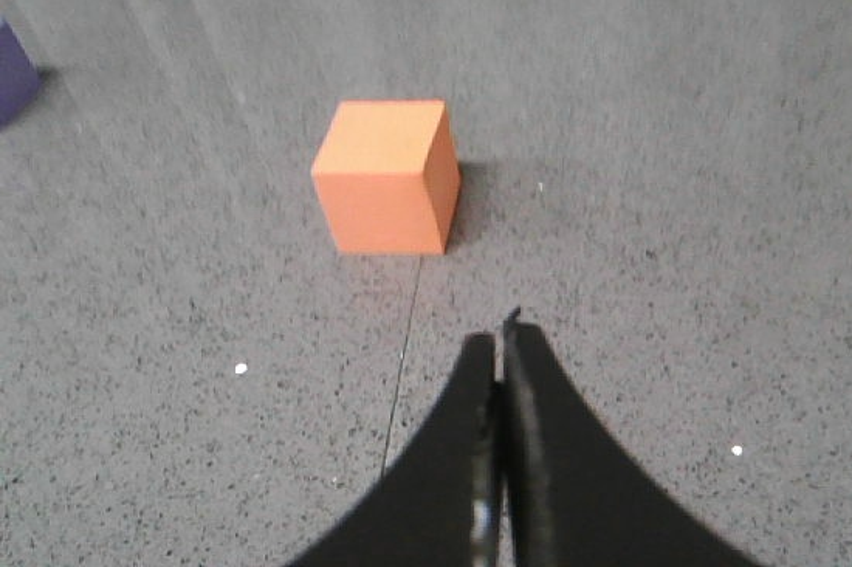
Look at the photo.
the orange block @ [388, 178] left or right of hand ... left
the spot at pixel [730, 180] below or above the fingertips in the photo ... above
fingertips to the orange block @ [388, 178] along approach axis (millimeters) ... 259
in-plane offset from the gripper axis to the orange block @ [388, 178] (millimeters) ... 56 to the left and 64 down
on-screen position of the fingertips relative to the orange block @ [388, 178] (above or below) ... below
